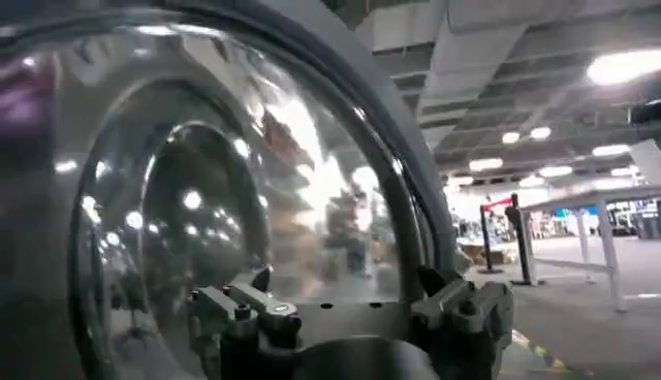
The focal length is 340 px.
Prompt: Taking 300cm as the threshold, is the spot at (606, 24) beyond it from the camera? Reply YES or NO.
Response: YES

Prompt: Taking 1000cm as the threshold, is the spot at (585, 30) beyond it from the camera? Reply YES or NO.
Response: NO

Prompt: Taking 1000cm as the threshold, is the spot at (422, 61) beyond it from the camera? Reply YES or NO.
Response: NO

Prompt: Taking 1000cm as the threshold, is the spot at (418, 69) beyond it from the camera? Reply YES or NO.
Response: NO

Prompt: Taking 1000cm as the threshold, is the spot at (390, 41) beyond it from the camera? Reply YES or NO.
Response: NO

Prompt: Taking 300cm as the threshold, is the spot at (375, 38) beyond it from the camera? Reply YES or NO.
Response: YES

